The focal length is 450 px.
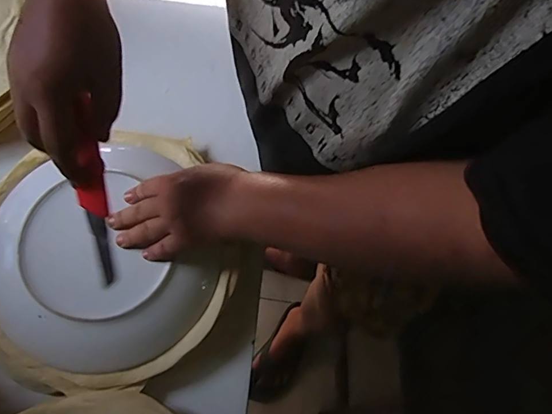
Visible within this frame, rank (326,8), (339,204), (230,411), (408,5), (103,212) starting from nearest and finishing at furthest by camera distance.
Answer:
(408,5) → (326,8) → (339,204) → (103,212) → (230,411)

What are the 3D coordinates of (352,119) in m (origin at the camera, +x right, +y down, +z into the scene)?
(0.054, -0.062, 0.337)

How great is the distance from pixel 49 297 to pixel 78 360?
73 millimetres

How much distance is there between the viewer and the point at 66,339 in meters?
0.442

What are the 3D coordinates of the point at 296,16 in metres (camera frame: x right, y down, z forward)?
(0.013, -0.129, 0.316)

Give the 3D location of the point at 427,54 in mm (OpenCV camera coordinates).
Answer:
(81, -82, 260)

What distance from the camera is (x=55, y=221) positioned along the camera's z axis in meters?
0.468

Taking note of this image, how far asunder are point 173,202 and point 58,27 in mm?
181

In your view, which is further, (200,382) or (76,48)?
(200,382)

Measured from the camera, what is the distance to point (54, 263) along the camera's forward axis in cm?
45.8

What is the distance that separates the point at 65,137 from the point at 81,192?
50 mm

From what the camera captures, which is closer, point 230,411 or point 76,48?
point 76,48

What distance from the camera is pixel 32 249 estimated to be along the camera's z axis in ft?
1.496

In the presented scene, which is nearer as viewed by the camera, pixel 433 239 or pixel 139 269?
pixel 433 239

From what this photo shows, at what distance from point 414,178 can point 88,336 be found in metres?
0.353

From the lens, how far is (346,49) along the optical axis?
0.997ft

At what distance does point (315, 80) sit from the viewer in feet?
1.117

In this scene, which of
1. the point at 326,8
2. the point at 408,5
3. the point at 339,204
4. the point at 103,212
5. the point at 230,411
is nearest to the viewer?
the point at 408,5

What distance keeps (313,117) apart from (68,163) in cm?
20.0

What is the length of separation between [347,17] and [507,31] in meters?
0.084

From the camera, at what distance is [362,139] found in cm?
34.2

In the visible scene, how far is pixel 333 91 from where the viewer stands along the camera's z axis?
33.3cm

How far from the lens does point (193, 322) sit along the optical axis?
0.481 meters
